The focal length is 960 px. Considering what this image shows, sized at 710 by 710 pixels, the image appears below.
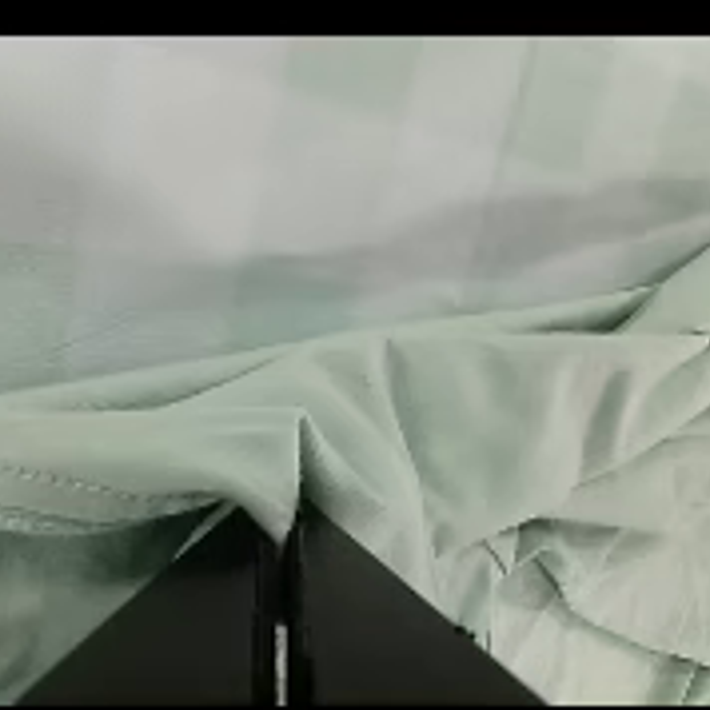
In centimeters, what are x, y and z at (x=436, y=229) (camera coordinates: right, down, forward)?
(2.1, -3.3, 25.2)

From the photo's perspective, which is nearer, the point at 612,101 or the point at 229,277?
the point at 229,277

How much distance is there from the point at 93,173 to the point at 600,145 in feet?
0.553

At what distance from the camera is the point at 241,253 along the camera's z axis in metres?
0.210

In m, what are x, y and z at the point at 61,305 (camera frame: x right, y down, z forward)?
(-0.057, -0.010, 0.183)

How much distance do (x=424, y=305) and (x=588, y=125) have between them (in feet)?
0.259

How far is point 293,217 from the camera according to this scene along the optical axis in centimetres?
21.7

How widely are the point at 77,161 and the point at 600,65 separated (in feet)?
0.556

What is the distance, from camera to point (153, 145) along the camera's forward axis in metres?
0.188

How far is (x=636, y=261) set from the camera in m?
0.324

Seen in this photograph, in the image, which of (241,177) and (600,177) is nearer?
(241,177)

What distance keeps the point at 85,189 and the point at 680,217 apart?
22.4 cm

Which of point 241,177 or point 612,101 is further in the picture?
point 612,101

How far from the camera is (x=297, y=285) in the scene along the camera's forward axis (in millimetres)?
224

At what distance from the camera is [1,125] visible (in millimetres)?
165

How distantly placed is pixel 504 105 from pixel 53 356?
14.2cm

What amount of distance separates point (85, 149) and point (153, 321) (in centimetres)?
3.8

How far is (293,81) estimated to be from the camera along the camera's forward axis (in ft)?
0.690

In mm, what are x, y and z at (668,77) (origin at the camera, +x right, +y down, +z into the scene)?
(97, -86, 307)

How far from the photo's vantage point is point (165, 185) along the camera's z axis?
192mm

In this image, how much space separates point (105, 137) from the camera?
18.0 cm
